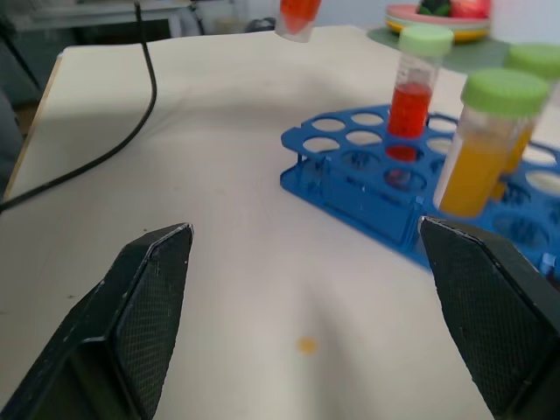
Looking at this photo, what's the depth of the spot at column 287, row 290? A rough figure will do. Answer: about 210 mm
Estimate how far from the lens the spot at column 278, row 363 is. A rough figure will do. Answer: about 175 mm
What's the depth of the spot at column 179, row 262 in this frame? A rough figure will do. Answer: about 88 mm
